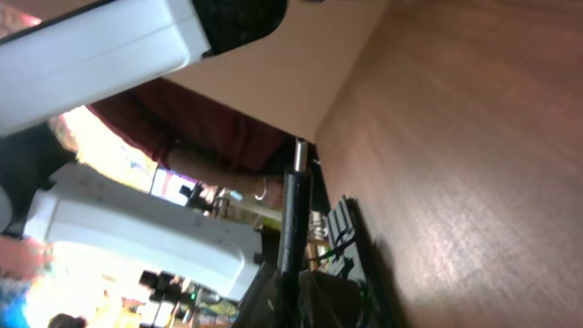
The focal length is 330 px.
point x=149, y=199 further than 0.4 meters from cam no
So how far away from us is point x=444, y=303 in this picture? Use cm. The camera is 30.7 centimeters from point x=444, y=303.
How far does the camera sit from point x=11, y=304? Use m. Its depth is about 2.672 meters.
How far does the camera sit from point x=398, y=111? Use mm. Roughly 515 millimeters.
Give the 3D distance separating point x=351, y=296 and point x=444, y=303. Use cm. About 10.0 centimeters, straight-line.
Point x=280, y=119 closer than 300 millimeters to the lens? no
